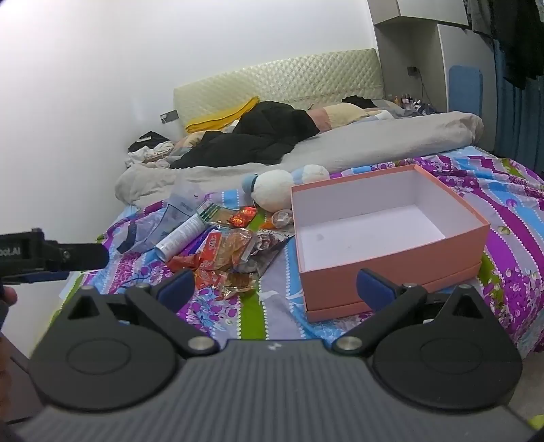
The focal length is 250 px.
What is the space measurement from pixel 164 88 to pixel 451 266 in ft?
7.849

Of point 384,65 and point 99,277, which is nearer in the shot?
point 99,277

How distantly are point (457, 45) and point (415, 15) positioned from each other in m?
0.473

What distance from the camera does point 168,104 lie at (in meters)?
2.019

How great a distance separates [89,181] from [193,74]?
1.261 metres

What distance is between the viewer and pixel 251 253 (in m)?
0.550

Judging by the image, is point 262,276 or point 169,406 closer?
point 169,406

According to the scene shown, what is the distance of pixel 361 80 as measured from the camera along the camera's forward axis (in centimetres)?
188.3

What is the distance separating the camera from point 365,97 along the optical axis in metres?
1.944

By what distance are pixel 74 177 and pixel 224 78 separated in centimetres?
139.2

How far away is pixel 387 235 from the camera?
54.6 cm

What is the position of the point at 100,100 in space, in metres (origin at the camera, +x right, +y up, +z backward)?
(-1.372, 0.868, -1.489)

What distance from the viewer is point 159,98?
6.511ft

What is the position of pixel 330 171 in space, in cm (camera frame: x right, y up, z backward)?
(18.6, 13.2, -83.1)

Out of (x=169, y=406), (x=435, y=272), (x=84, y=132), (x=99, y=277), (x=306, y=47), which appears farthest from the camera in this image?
(x=306, y=47)

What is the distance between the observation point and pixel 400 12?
1.231 meters

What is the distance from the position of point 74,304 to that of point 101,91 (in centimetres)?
218.8

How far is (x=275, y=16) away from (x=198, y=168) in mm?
1684

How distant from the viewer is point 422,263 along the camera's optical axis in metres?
0.333

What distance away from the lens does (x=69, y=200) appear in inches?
44.68

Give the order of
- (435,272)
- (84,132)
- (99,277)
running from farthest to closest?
(84,132) > (99,277) > (435,272)

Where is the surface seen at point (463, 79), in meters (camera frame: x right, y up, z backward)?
(1.395, 0.975, -1.290)

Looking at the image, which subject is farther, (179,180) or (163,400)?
(179,180)
